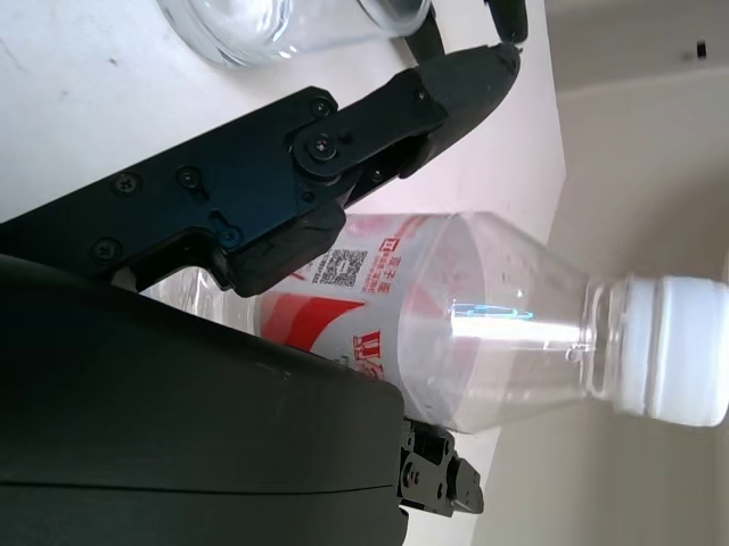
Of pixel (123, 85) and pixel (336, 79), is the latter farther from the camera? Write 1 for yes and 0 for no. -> 1
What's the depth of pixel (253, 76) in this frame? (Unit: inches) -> 7.5 inches
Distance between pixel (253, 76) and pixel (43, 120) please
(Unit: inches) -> 3.4 inches
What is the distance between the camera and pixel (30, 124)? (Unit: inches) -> 5.0 inches
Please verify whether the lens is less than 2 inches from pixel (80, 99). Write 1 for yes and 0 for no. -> 0
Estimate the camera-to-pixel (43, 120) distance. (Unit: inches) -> 5.1 inches
